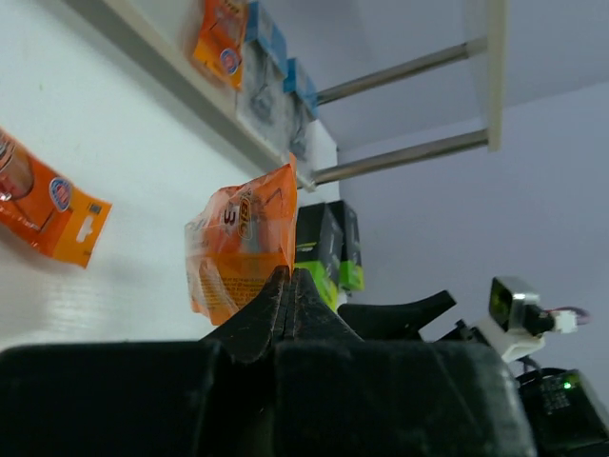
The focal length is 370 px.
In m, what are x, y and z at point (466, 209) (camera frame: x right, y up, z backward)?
(0.372, 0.056, -0.865)

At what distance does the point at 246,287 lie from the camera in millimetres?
160

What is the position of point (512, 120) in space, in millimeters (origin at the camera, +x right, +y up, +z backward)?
(490, 270, -881)

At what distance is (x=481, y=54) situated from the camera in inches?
15.93

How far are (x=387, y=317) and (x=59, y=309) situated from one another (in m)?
0.283

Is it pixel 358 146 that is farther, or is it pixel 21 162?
pixel 358 146

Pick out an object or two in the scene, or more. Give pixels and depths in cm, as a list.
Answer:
- orange foil razor packet (243, 243): 16.3 cm

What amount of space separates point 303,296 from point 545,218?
2.785ft

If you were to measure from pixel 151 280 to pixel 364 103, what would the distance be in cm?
68.6

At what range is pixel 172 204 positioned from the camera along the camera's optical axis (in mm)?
399

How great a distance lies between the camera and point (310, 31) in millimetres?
687

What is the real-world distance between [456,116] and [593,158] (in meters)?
0.300

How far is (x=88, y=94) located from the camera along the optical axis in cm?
32.4

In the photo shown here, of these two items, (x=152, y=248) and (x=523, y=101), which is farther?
(x=523, y=101)

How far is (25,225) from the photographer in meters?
0.236

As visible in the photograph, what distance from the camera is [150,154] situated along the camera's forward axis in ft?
1.252

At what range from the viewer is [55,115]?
294mm

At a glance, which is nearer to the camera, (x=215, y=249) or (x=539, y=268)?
(x=215, y=249)
